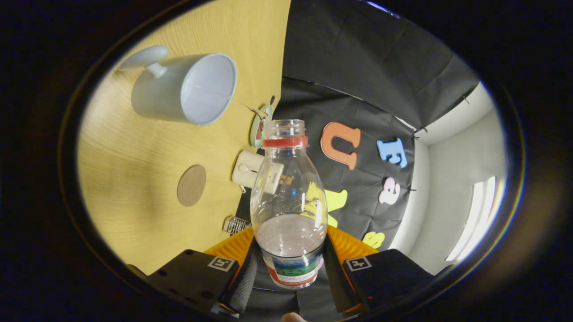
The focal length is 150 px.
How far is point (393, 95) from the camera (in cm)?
81.0
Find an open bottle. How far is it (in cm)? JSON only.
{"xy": [289, 201], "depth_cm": 9.5}
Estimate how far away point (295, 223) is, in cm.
9.4
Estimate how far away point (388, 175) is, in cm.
100.9
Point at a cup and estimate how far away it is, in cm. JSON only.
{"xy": [185, 90], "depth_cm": 8.0}
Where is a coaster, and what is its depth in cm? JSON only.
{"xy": [191, 184], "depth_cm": 29.5}
